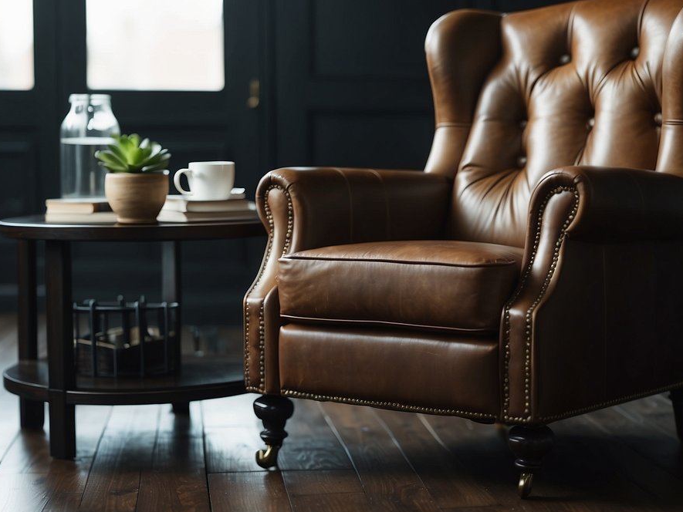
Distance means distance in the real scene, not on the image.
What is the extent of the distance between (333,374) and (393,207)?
49 cm

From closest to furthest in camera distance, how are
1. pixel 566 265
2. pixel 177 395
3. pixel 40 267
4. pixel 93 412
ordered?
pixel 566 265
pixel 177 395
pixel 93 412
pixel 40 267

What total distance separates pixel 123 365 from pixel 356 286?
668 mm

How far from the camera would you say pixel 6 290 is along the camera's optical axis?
172 inches

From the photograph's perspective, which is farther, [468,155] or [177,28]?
[177,28]

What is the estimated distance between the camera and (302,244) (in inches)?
83.0

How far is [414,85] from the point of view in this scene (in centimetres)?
445

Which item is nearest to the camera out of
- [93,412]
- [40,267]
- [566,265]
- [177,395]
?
[566,265]

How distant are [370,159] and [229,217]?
87.1 inches

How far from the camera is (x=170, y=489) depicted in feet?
6.34

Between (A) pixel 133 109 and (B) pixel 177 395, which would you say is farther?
(A) pixel 133 109

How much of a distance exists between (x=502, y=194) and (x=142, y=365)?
919 mm

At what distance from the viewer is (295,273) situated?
200cm

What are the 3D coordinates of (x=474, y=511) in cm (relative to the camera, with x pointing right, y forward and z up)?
(23, 178, -45)

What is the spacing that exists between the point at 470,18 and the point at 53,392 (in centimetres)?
134

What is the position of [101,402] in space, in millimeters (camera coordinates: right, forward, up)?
(-499, 2129, -306)

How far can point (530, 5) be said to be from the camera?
444cm

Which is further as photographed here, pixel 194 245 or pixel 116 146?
pixel 194 245

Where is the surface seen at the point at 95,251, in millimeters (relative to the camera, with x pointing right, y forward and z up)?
(-1060, 4408, 18)

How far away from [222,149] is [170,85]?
1.17ft

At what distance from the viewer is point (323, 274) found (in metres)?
1.97

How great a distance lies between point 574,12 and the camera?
2.43m

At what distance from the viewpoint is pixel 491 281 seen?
1.81 m
